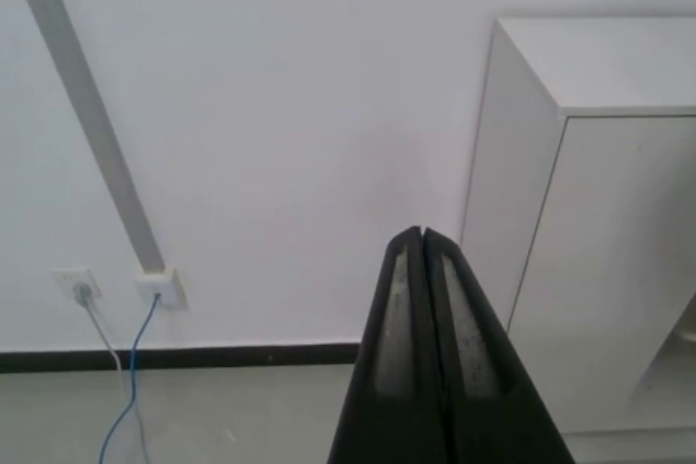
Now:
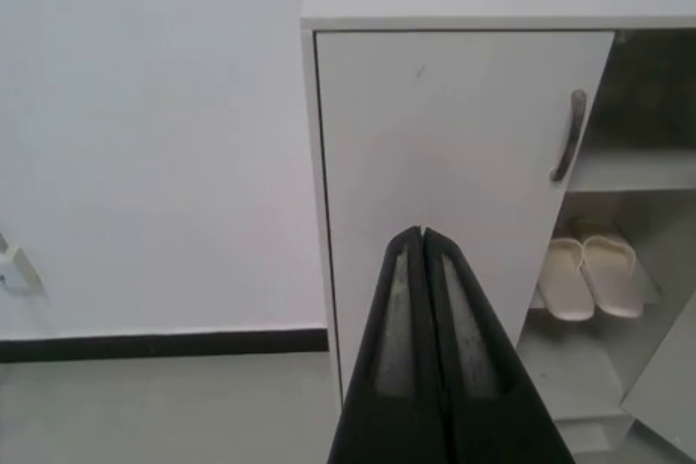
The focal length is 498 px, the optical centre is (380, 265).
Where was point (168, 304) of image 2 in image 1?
[296, 318]
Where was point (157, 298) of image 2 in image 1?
[288, 313]
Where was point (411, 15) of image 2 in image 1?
[651, 108]
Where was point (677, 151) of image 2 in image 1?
out of view
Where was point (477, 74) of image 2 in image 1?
[687, 150]
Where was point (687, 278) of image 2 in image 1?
out of view
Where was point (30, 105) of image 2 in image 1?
[218, 146]
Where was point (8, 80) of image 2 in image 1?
[204, 127]
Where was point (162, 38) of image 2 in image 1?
[345, 91]
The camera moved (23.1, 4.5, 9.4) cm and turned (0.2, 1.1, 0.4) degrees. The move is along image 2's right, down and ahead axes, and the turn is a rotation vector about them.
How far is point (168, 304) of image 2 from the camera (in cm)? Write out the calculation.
In image 1: (296, 318)
Lens distortion: small
Corrected for the turn = (296, 318) rotated by (-0.2, -1.1, -0.4) degrees = (286, 321)
Parallax in x = 286 - 168 = 118 px
Pixels from centre = 286 - 380 = -94 px
Depth = (focal length * move right - pixels from centre * move ahead) / parallax = (498 * 23.1 - (-94) * 9.4) / 118 = (11503.8 - (-883.6)) / 118 = 12387.4 / 118 = 105.0 cm
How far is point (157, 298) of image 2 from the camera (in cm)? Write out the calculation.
In image 1: (288, 313)
Lens distortion: small
Corrected for the turn = (288, 313) rotated by (-0.2, -1.1, -0.4) degrees = (278, 316)
Parallax in x = 278 - 157 = 121 px
Pixels from centre = 278 - 380 = -102 px
Depth = (focal length * move right - pixels from centre * move ahead) / parallax = (498 * 23.1 - (-102) * 9.4) / 121 = (11503.8 - (-958.8)) / 121 = 12462.6 / 121 = 103.0 cm
